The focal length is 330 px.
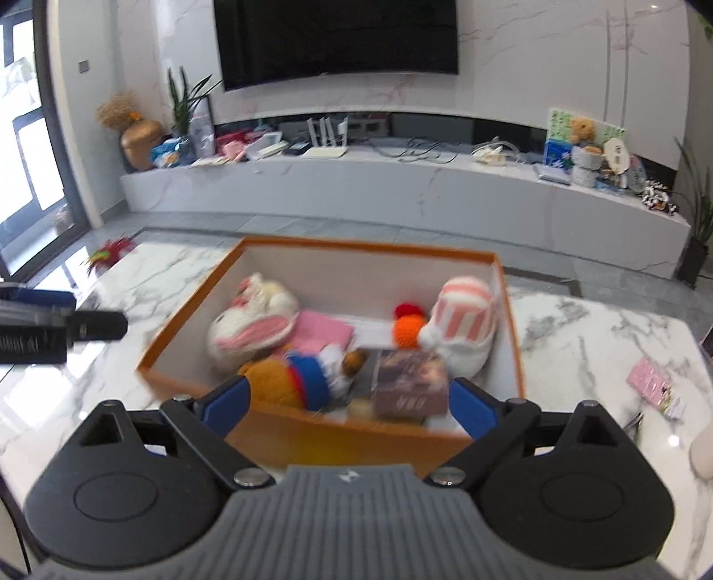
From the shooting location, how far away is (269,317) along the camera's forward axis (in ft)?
1.013

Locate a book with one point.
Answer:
(410,384)

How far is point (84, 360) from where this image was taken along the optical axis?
397 mm

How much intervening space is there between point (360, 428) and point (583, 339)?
34.9 centimetres

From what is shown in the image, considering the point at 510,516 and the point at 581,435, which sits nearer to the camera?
the point at 510,516

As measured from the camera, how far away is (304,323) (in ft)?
1.199

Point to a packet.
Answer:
[655, 388]

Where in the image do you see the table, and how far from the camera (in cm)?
(602, 330), 38.2 cm

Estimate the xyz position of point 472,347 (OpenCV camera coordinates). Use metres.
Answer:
(0.096, 0.031, 0.285)

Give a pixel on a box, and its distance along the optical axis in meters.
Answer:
(276, 428), 0.214 meters

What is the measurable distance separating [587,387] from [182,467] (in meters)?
0.396

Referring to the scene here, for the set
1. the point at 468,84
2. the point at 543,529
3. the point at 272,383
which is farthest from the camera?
the point at 468,84

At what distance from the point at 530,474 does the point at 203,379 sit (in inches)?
12.02

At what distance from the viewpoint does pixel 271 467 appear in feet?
0.855

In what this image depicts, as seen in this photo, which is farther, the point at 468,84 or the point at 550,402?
the point at 468,84

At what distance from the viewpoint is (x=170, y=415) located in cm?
7.7

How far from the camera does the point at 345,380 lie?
289mm

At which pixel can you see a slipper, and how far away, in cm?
(254, 326), 29.9 cm

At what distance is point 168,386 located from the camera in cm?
21.9

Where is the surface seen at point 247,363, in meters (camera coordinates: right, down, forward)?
(-0.113, 0.048, 0.300)

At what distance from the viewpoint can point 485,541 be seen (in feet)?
0.131

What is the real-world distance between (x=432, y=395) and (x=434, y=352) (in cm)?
5.8
